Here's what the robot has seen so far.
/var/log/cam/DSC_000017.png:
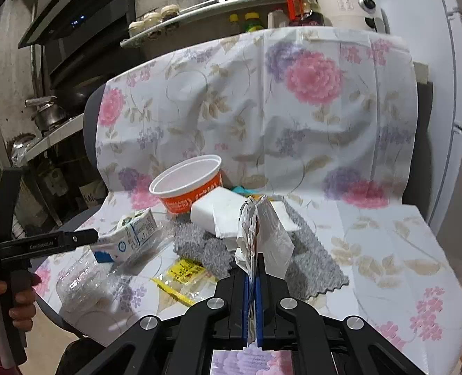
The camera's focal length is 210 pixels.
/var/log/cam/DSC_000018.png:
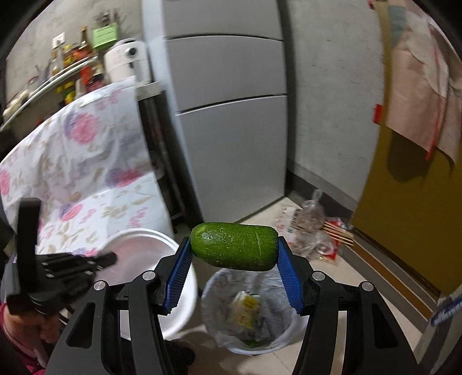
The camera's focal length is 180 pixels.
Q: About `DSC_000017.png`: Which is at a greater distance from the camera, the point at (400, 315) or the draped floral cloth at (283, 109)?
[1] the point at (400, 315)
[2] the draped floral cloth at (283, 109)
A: [2] the draped floral cloth at (283, 109)
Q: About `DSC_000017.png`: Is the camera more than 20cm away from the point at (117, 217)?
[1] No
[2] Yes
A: [2] Yes
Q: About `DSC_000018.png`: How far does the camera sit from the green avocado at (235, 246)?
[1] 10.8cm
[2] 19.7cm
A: [1] 10.8cm
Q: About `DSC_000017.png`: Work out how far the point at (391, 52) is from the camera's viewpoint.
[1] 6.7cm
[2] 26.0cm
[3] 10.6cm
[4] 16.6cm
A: [2] 26.0cm
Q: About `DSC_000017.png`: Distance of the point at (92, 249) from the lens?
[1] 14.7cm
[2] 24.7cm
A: [2] 24.7cm
